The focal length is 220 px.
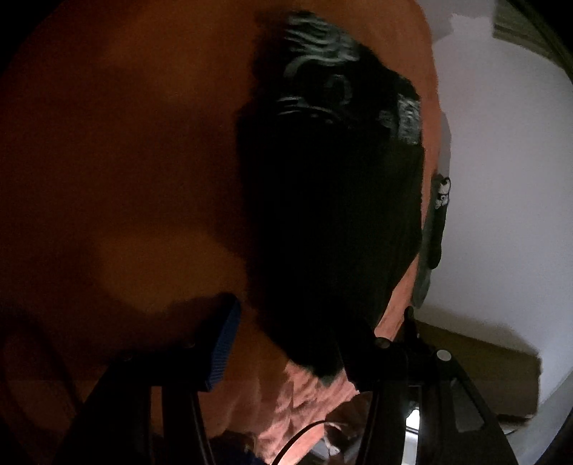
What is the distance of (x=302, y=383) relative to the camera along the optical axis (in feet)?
0.618

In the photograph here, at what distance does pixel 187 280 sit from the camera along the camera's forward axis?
0.268ft

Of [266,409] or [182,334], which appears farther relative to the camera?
[266,409]

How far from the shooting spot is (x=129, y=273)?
0.063m

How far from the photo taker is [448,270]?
3.522 ft

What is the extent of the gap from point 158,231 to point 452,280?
59.27 inches

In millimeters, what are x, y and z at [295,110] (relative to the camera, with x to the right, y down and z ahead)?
(5, -57, 83)

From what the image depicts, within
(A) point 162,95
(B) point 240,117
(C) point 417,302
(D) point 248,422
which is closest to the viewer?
(A) point 162,95

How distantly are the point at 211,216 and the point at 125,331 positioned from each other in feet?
0.194

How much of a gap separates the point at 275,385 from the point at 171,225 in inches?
5.82

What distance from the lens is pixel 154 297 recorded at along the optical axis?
0.072m

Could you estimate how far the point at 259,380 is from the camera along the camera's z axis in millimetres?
132

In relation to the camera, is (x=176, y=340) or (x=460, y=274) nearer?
(x=176, y=340)

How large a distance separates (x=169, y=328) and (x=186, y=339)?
12mm

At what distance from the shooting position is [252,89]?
0.080 metres

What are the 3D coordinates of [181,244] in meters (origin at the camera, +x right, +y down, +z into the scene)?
(-0.038, 0.001, 0.076)

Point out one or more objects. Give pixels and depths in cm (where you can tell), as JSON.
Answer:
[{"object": "black garment", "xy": [329, 214]}, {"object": "orange fuzzy blanket", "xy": [125, 161], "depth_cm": 5.4}]

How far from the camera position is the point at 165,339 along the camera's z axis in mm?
78
